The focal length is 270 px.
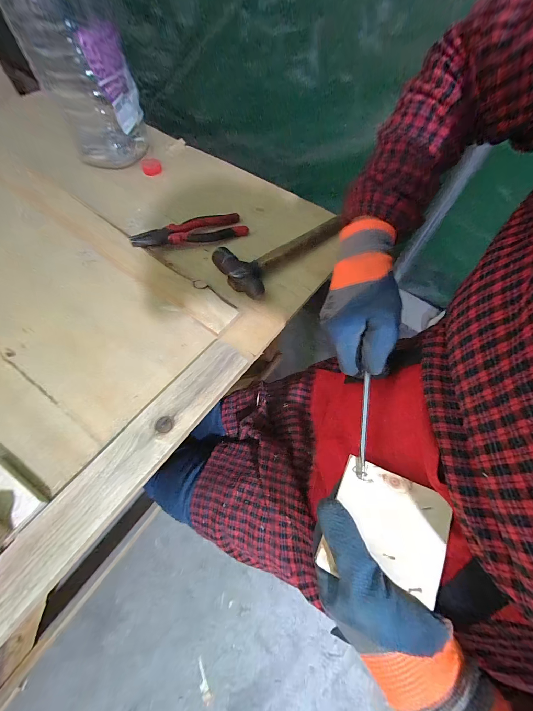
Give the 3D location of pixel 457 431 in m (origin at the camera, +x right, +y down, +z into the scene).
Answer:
(0.141, 0.056, 0.195)

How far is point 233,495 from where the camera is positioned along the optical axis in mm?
398

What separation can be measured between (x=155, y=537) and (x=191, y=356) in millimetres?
674

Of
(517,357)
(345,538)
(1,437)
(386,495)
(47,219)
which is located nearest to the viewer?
(517,357)

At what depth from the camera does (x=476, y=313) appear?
19.8 cm

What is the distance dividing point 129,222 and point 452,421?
560 mm

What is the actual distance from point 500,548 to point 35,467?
432 mm

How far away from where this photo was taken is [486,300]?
19.5cm

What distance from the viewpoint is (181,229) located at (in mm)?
452

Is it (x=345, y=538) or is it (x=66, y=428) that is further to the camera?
(x=66, y=428)

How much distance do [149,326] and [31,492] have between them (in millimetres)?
230

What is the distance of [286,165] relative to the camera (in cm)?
82.0

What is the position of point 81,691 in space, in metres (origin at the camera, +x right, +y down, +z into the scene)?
(-0.451, 0.821, 0.649)

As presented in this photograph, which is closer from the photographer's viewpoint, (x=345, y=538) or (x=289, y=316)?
(x=345, y=538)

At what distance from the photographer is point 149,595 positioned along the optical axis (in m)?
0.714

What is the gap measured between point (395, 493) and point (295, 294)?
300 millimetres

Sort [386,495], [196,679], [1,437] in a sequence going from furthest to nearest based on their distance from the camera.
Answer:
1. [196,679]
2. [1,437]
3. [386,495]

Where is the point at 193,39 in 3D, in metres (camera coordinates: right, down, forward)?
(-0.159, -0.691, 0.581)

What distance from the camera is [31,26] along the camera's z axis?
0.388m

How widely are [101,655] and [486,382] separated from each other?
41.59 inches

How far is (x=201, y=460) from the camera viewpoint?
489 mm

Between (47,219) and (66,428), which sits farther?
(47,219)

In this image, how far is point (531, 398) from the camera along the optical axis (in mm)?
144
